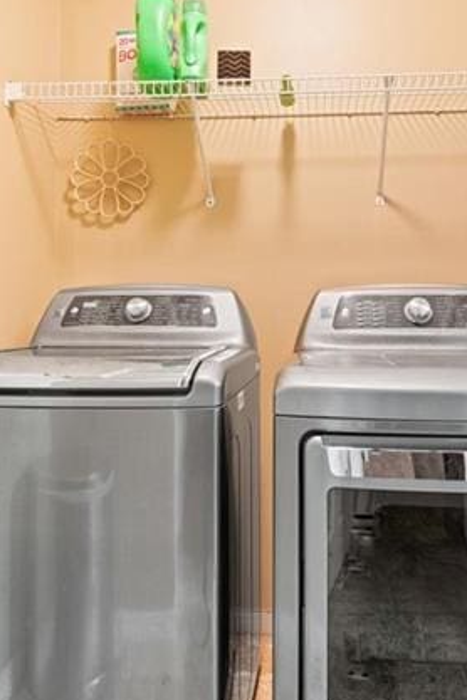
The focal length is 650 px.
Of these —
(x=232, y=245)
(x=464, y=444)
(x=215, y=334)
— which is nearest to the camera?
(x=464, y=444)

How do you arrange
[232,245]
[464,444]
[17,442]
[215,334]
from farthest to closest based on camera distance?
[232,245], [215,334], [17,442], [464,444]

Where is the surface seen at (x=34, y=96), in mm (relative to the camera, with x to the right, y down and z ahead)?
(-621, -797, 2021)

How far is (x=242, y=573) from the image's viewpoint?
5.40 ft

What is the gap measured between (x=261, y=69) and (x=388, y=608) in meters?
1.75

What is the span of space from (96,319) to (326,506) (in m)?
1.03

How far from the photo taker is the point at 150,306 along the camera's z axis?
193 centimetres

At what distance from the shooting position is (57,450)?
132 cm

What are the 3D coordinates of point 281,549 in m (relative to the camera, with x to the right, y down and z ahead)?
(0.09, 0.35, 1.20)

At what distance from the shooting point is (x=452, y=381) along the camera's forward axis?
114 cm

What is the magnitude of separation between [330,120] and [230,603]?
1.53 m

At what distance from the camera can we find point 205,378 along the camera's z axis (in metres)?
1.27

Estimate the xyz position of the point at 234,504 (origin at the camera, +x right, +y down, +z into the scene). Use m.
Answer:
(0.01, 0.34, 1.49)

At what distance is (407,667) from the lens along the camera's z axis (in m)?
1.21

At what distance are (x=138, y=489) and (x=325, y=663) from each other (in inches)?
18.0

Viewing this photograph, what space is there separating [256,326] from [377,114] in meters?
0.83

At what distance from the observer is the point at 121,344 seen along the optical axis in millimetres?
1864

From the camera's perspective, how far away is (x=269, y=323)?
2.23 metres

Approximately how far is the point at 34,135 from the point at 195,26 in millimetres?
648

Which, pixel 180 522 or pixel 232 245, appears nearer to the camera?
pixel 180 522

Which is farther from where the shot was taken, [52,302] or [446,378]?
[52,302]

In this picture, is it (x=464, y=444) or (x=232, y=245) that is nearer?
(x=464, y=444)

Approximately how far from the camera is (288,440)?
1189 mm
